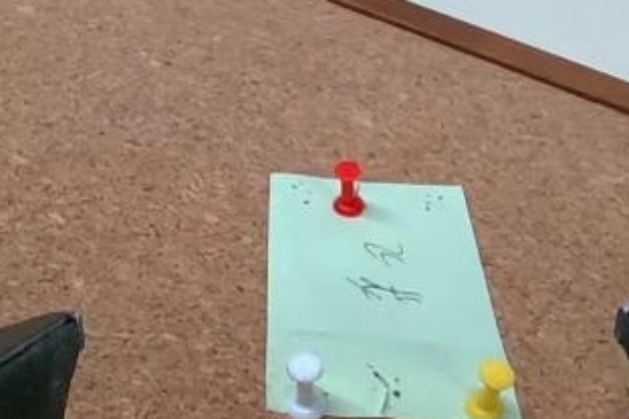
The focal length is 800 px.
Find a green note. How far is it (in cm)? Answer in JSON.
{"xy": [378, 293], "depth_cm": 17.7}
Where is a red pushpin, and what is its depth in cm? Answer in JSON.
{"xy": [347, 204], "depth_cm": 19.8}
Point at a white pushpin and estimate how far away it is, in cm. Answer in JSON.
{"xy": [307, 405], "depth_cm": 15.1}
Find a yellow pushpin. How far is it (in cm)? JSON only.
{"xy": [494, 373], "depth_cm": 15.2}
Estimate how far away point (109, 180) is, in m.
0.198
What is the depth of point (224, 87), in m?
0.235
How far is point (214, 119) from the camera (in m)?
0.223
